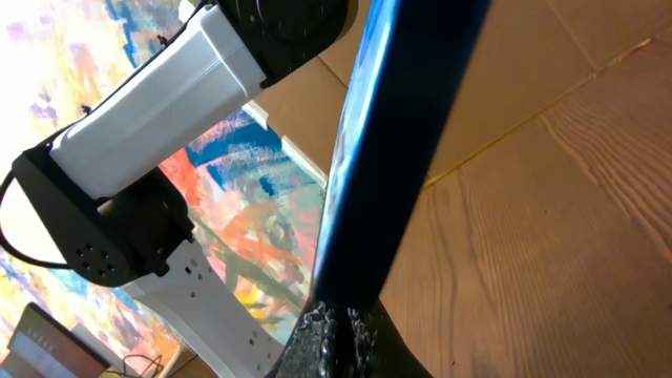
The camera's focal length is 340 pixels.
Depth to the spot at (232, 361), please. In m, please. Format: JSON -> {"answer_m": 0.351}
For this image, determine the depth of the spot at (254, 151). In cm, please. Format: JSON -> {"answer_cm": 94.1}
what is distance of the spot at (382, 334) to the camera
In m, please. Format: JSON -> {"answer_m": 0.066}
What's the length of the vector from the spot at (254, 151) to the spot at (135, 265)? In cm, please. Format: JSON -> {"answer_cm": 67.9}
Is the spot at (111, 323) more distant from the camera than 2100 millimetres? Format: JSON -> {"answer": false}
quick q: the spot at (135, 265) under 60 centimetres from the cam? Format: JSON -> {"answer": true}
